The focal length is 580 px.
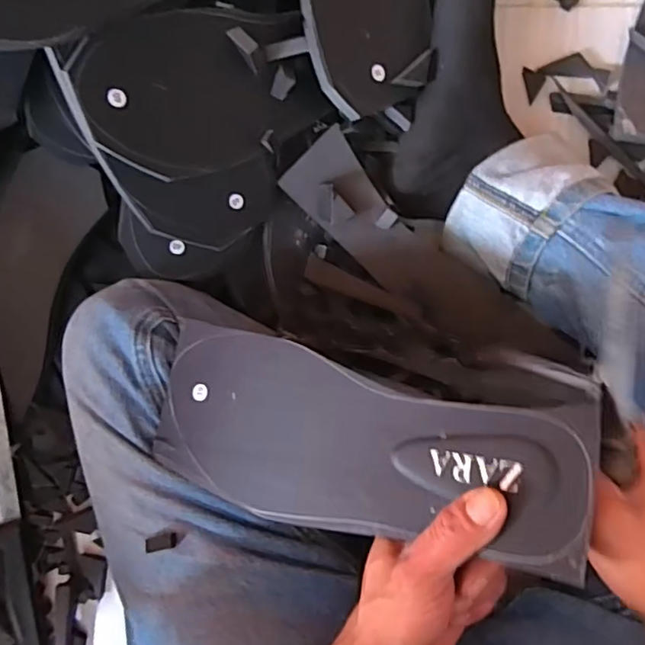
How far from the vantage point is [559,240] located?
406 mm

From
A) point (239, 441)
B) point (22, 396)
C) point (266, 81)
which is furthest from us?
point (22, 396)

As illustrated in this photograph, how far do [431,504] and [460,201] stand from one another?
0.791 ft

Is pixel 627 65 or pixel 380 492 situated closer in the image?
pixel 380 492

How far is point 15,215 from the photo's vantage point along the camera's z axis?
46.5cm

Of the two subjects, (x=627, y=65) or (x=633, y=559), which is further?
(x=627, y=65)

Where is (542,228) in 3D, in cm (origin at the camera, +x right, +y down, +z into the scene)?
(15.5, -6.6, 41.1)

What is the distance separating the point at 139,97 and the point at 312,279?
177mm

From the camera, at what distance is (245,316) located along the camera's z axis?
0.458 metres

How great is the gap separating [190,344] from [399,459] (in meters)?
0.161

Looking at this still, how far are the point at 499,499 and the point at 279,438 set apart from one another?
0.133 meters

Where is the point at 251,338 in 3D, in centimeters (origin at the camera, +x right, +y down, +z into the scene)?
(-4.4, 1.0, 36.3)

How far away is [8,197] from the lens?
461mm

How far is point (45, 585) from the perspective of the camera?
1.772 ft

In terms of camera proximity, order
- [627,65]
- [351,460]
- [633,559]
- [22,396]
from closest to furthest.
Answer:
[633,559]
[351,460]
[627,65]
[22,396]

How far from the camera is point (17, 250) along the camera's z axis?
1.544 ft

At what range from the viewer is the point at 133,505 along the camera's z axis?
394 millimetres

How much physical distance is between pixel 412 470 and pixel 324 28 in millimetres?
300

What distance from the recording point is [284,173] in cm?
44.5

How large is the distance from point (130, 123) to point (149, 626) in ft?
1.098

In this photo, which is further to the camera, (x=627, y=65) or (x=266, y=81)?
(x=627, y=65)

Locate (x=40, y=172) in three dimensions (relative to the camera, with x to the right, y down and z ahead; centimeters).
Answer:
(-21.9, -11.6, 45.3)

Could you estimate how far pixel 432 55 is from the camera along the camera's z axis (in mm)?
440
